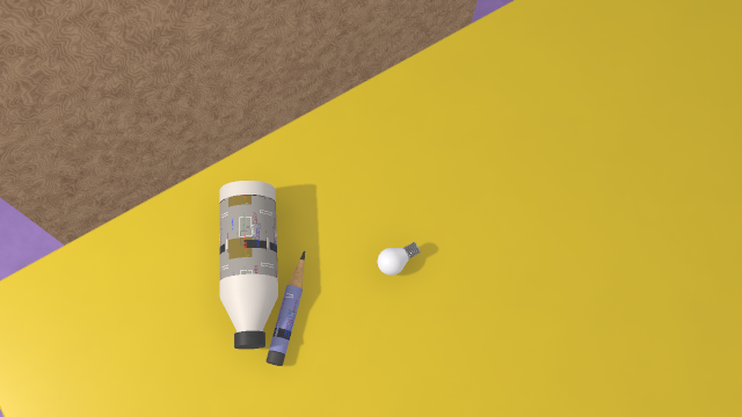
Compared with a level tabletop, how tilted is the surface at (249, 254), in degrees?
About 10 deg

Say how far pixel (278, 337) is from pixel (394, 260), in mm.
About 138 mm

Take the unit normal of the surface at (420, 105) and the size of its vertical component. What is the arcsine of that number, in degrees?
About 90 deg

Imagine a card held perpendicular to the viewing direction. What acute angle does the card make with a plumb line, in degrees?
About 71 deg

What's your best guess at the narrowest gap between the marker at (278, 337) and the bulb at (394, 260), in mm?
About 75 mm

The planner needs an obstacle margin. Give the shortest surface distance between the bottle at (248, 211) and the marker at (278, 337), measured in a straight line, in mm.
About 7 mm

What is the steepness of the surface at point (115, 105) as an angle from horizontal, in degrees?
About 90 deg

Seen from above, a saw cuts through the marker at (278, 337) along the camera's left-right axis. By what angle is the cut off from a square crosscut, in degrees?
About 9 deg

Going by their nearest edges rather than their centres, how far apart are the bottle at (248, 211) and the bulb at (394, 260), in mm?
About 102 mm

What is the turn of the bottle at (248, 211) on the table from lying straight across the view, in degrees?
About 86 deg

